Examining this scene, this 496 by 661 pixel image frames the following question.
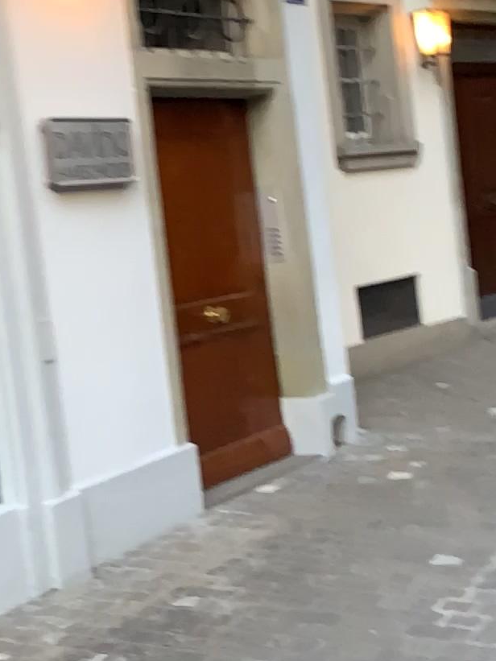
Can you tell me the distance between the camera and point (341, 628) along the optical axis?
404cm

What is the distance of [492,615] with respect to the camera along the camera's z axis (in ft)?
13.1

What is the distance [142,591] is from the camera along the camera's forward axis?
4596 millimetres

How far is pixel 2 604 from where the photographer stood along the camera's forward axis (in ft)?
15.0

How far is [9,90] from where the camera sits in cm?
473
